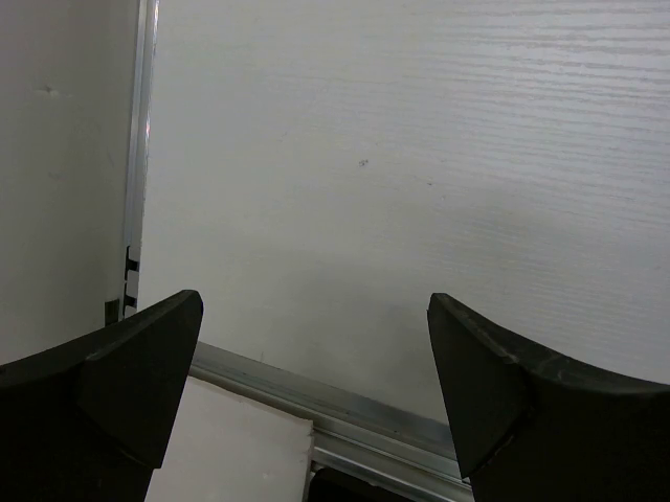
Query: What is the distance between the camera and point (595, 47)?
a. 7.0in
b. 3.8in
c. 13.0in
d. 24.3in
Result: a. 7.0in
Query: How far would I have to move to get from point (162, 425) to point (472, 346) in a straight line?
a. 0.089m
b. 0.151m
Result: a. 0.089m
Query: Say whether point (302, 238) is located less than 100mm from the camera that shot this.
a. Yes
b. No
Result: b. No
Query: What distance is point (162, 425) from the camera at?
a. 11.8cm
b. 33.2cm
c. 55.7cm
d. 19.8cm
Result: a. 11.8cm
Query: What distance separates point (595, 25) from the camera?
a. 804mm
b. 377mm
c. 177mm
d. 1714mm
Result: c. 177mm
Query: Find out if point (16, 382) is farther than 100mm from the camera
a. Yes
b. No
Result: b. No
